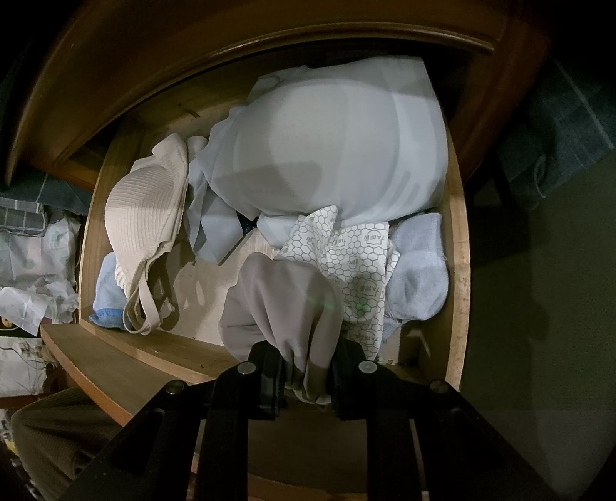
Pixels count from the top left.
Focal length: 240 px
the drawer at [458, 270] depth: 10.8 centimetres.
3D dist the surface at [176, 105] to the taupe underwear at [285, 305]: 28.5 centimetres.
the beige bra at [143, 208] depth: 16.5 centimetres.
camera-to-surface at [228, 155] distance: 13.6 centimetres.
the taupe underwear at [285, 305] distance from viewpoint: 8.9 centimetres.
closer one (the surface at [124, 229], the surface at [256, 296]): The surface at [256, 296].
